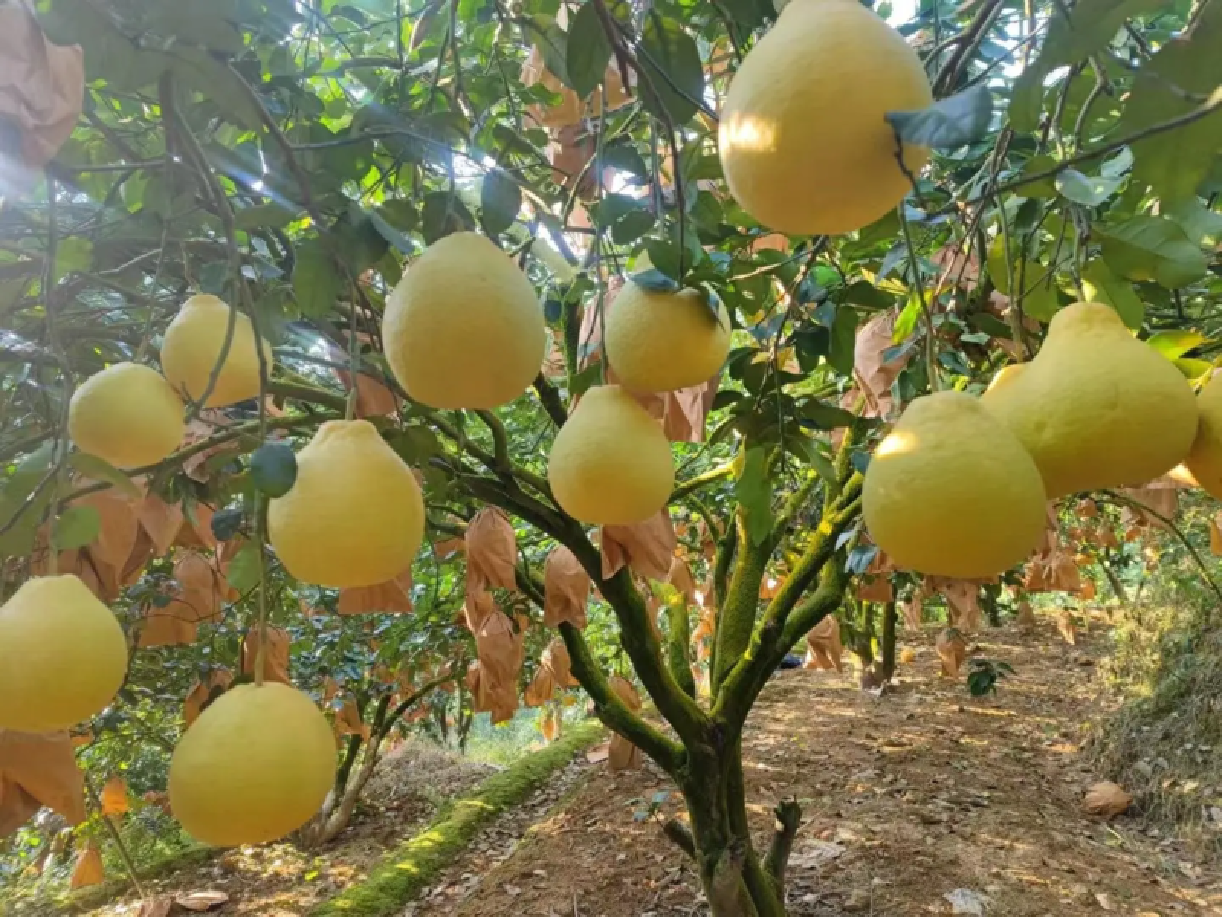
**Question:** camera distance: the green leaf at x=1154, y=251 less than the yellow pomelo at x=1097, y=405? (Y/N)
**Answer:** N

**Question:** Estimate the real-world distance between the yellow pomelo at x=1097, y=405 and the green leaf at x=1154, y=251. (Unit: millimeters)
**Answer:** 221 millimeters

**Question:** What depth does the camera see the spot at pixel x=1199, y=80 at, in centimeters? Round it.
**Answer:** 71 centimeters

